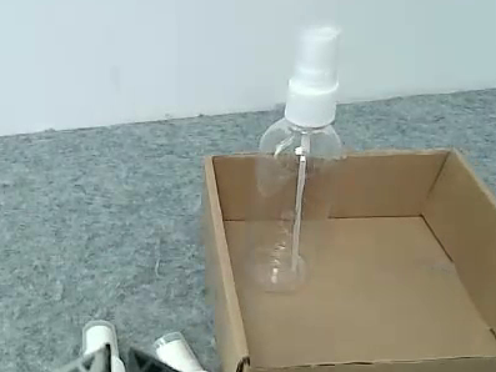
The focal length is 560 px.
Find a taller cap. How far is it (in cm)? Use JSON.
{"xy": [315, 78], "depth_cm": 29.5}
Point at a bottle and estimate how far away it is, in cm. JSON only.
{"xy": [301, 146], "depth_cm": 32.6}
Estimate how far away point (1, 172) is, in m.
0.507
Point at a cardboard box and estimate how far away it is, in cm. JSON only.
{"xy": [429, 313], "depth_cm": 38.8}
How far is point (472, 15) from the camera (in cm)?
55.0
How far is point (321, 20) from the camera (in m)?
0.540
